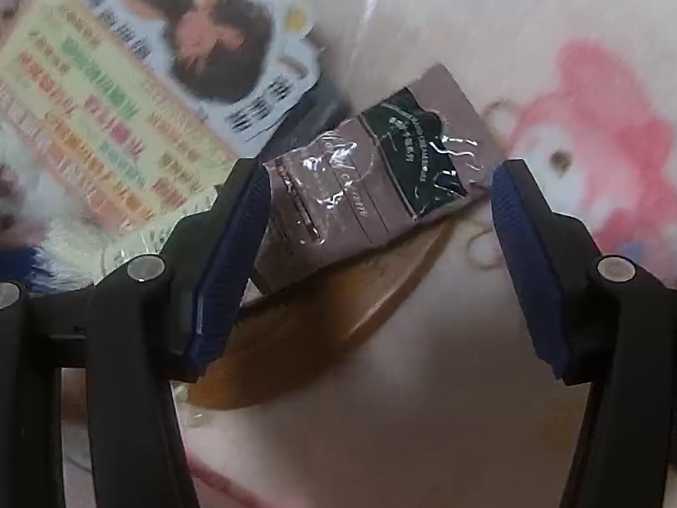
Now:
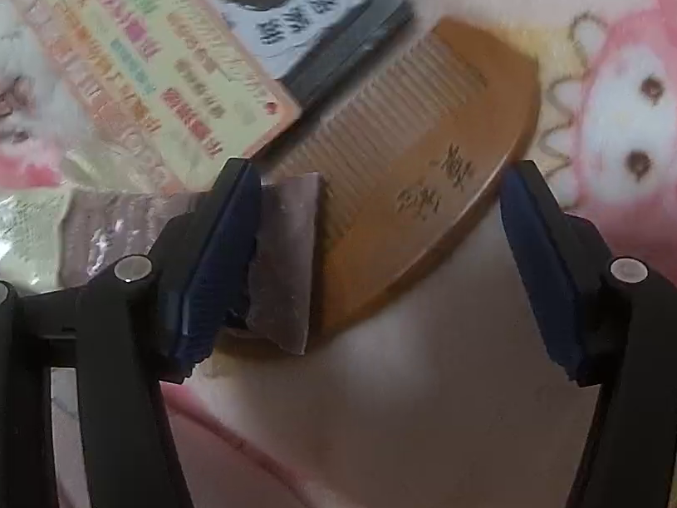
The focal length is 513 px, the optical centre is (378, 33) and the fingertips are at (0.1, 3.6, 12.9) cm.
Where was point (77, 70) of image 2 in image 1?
[72, 173]
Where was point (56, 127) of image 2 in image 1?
[43, 213]
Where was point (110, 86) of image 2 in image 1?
[104, 185]
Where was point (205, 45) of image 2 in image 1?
[185, 139]
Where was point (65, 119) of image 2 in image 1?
[51, 206]
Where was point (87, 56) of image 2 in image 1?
[79, 161]
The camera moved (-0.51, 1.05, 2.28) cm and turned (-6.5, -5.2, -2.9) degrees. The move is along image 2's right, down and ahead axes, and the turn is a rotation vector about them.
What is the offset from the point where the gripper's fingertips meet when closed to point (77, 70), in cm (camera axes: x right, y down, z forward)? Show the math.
Same point in image 1: (72, 173)
Lens distortion: too large to triangulate
Estimated depth ≈ 13.8 cm
Right of the camera ≈ -9.3 cm
Down from the camera ≈ 1.1 cm
Offset = (right, down, depth) - fingertips = (-9.3, 1.1, 13.8) - (0.1, 3.6, 12.9) = (-9.4, -2.5, 0.9) cm
Is that point where the fingertips would close? no
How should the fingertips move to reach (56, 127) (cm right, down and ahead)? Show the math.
Same point in image 1: (43, 213)
Lens distortion: too large to triangulate
Estimated depth ≈ 14.1 cm
Right of the camera ≈ -10.5 cm
Down from the camera ≈ 3.1 cm
Offset = (right, down, depth) - fingertips = (-10.5, 3.1, 14.1) - (0.1, 3.6, 12.9) = (-10.6, -0.5, 1.2) cm
Is that point where the fingertips would close? no
